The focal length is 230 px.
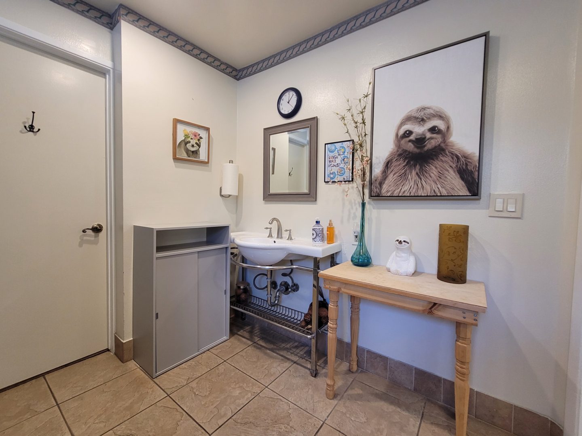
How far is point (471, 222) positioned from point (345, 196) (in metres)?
0.75

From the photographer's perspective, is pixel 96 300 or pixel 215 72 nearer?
pixel 96 300

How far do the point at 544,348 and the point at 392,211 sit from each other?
96cm

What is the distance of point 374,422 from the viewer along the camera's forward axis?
1.24m

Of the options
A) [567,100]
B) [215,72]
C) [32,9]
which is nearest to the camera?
[567,100]

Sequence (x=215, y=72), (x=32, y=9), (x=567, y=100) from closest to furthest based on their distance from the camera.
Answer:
(x=567, y=100)
(x=32, y=9)
(x=215, y=72)

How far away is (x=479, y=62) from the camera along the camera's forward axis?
122 cm

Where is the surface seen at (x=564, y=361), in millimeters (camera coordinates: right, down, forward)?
(1272, 665, 1086)

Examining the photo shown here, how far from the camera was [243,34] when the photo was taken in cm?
181

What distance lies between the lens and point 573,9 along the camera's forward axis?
3.44 feet

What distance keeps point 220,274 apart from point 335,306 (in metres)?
1.01

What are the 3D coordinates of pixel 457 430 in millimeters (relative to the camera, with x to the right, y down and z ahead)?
(739, 946, 1040)

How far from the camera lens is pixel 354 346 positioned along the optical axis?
162cm

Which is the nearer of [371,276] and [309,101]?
[371,276]

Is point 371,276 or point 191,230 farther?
point 191,230

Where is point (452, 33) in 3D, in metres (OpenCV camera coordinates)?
(0.90, -1.03, 1.31)

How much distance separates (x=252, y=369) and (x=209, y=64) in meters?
2.51

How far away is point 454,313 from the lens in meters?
1.00

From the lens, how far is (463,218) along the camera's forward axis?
1.30 m

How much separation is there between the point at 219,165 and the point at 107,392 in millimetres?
1798

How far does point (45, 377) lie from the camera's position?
4.92 ft

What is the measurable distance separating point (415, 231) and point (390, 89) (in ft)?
2.98

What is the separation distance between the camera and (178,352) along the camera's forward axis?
1647 mm
